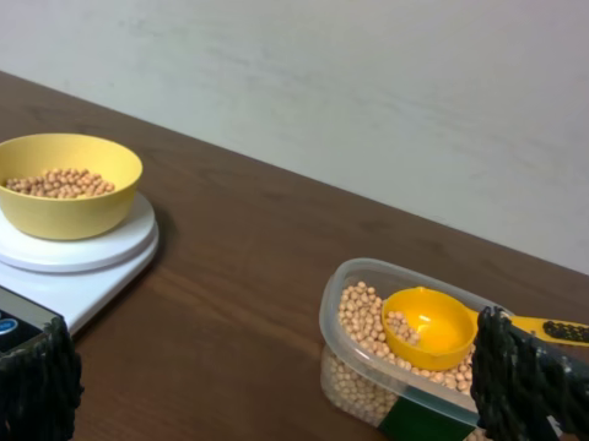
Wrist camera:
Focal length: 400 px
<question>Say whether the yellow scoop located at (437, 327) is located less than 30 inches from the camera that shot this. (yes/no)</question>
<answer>Yes</answer>
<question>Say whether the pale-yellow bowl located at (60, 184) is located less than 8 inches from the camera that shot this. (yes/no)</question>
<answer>No</answer>
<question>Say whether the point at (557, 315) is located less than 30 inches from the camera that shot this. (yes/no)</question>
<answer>Yes</answer>
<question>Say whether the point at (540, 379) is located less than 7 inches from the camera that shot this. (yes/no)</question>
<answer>Yes</answer>
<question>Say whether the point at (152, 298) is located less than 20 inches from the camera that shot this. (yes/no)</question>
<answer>Yes</answer>
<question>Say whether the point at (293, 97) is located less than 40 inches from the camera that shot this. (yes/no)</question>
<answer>Yes</answer>
